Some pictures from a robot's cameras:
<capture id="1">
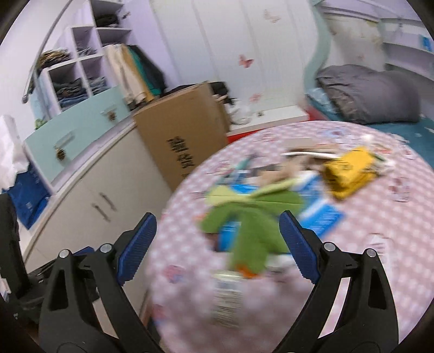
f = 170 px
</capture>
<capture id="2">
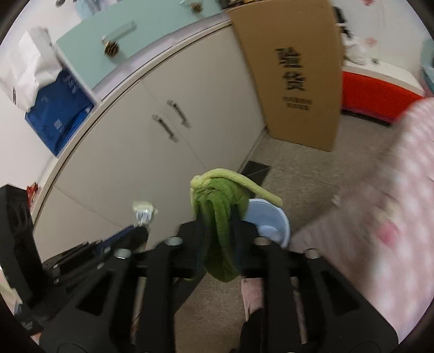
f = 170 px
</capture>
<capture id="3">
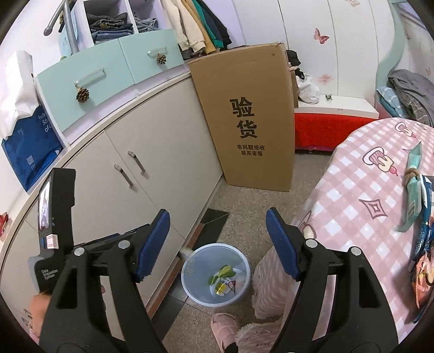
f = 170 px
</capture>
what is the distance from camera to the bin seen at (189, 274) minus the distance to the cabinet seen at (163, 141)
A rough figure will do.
-111 mm.
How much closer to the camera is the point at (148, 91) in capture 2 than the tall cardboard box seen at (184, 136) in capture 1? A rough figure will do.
513 mm.
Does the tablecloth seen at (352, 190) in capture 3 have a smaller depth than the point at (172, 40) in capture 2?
Yes.
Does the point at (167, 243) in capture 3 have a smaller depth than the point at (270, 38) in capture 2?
No.
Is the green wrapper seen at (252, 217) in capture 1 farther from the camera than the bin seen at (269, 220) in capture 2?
No.
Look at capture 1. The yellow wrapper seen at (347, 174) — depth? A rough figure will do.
177 mm.
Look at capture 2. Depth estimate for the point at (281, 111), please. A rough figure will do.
846 mm.
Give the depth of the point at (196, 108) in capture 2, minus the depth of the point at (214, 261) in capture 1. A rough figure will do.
403 mm.
